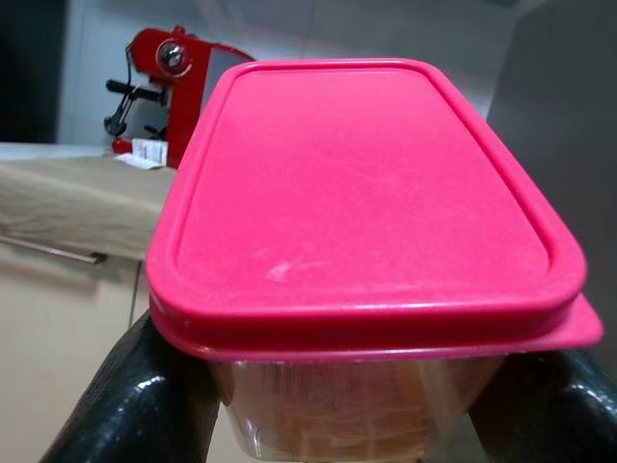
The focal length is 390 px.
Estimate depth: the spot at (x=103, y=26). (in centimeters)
92.5 centimeters.
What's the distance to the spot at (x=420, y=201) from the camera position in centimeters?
6.3 centimeters.
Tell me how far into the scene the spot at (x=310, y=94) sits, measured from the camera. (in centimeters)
9.0 centimeters.
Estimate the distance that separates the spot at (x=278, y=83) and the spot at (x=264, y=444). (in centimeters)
8.3 centimeters.
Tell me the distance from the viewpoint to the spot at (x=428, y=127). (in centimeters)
7.8 centimeters.
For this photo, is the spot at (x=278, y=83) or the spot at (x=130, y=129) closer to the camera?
The spot at (x=278, y=83).
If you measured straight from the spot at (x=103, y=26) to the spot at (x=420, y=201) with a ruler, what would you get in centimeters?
110.6 centimeters.
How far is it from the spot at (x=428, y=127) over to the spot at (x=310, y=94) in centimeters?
2.9 centimeters.
